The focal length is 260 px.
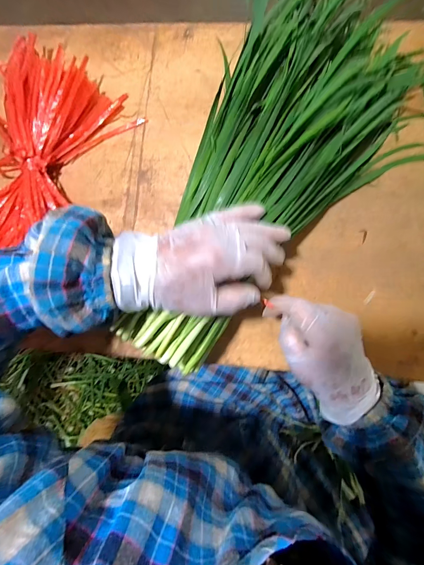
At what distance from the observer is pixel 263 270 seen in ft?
0.725

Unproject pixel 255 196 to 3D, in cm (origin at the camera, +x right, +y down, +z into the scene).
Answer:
(4.3, -8.5, 25.2)

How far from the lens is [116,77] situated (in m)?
0.357

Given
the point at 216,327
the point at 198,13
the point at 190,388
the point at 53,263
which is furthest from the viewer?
the point at 198,13

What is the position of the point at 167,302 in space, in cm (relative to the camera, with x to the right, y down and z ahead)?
(-3.4, 1.4, 20.9)

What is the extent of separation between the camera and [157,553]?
6.00 inches

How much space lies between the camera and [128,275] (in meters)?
0.200

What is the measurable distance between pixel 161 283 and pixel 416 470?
0.262 meters

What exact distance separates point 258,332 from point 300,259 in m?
0.105

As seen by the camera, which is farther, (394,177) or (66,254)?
(394,177)

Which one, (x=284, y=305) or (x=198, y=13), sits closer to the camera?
(x=284, y=305)

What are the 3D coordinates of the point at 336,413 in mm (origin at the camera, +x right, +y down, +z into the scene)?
(112, 116, 240)

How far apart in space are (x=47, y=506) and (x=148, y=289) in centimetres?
12.7

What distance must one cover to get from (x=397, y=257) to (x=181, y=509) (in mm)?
330

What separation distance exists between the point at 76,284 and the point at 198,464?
169 mm

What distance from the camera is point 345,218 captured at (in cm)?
32.2

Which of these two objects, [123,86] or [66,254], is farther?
[123,86]

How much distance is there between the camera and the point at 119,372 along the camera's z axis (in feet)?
2.784

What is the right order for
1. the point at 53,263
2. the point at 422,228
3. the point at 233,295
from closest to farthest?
the point at 53,263 → the point at 233,295 → the point at 422,228

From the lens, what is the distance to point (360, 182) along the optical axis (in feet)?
1.032

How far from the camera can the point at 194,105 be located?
34.4 centimetres

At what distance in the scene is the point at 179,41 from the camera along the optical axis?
348mm

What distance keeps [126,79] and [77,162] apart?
0.135 m
